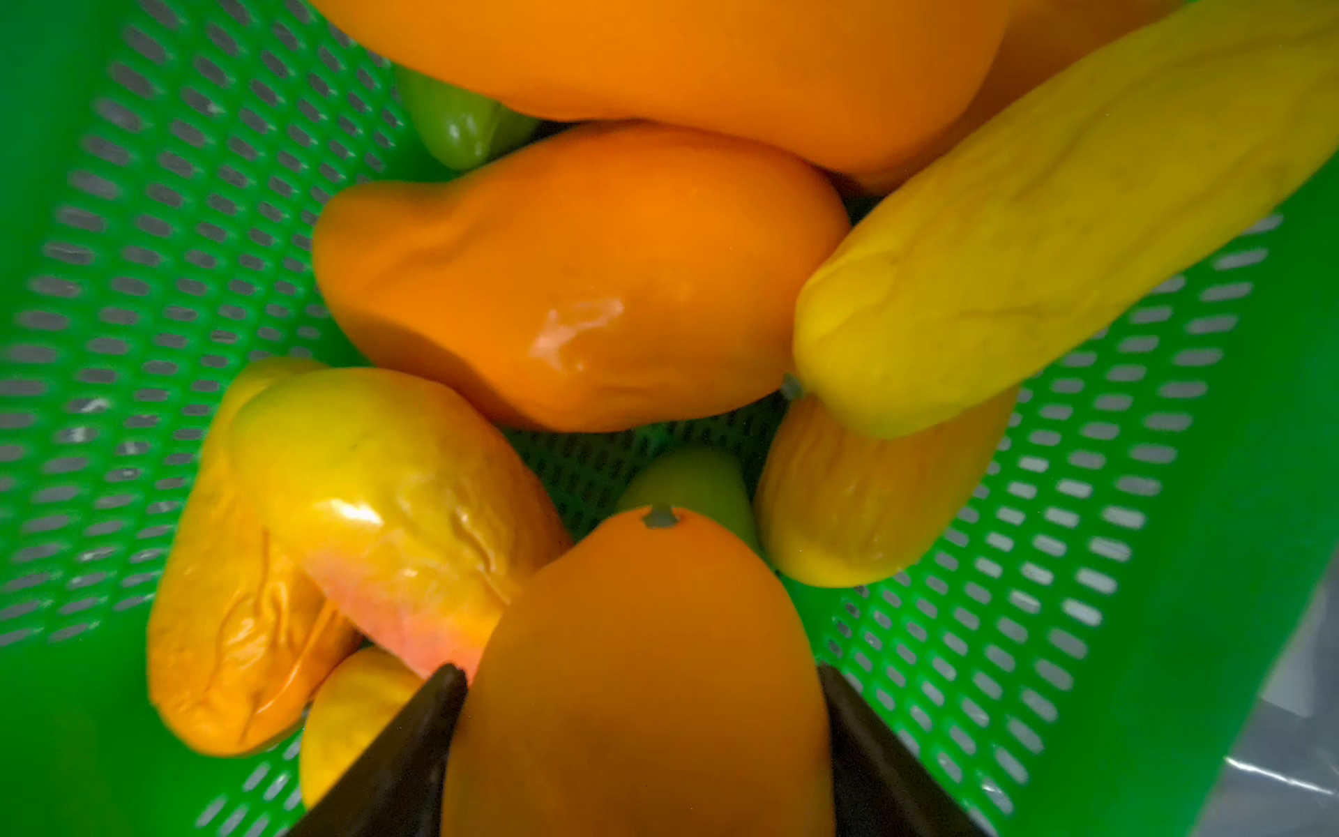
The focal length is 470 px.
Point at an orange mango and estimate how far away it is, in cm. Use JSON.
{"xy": [638, 638], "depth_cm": 7.3}
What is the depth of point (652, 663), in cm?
7.1
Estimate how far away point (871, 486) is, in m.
0.120
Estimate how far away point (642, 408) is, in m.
0.121
